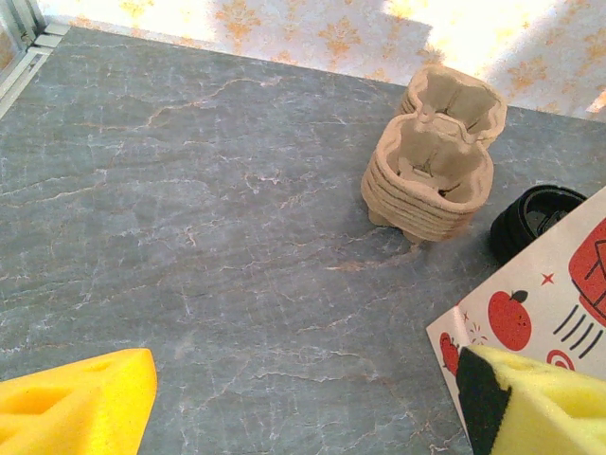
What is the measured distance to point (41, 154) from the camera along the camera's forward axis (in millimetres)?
375

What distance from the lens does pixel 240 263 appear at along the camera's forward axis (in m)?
0.344

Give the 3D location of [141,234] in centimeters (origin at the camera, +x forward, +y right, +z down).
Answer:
(34.4, -14.5, 0.6)

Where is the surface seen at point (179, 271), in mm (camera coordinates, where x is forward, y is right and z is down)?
(331, -106, 38)

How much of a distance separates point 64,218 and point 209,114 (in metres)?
0.198

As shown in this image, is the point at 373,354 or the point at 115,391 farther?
the point at 373,354

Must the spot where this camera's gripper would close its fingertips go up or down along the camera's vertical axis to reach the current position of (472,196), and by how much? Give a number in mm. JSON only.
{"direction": "up", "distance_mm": 62}

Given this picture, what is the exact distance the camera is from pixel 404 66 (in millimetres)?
549

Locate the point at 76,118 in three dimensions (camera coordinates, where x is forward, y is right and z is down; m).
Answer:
(0.409, -0.246, -0.122)

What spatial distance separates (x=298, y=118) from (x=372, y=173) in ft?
0.560

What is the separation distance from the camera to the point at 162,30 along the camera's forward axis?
0.522 m

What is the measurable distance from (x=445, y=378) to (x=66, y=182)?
0.394m

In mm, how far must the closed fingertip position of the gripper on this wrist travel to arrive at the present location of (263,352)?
223

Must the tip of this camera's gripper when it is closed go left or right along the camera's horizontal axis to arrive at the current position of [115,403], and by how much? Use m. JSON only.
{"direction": "left", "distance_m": 0.040}

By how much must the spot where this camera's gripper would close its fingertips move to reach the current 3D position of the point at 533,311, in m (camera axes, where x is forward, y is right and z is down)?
(0.119, 0.134, 0.013)

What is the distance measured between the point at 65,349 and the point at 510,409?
12.18 inches

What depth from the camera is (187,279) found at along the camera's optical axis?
328 millimetres

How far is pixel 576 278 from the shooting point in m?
0.186

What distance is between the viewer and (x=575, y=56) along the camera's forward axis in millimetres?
523

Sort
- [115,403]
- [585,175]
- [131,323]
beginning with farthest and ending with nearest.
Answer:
[585,175]
[131,323]
[115,403]

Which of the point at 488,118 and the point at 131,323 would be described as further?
the point at 488,118

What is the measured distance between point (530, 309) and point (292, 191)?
0.819 feet

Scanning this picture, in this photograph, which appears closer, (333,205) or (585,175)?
(333,205)

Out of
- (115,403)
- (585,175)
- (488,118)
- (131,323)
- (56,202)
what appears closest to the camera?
(115,403)

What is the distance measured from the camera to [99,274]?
0.318 meters

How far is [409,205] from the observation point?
32.0 cm

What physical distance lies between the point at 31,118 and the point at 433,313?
0.462m
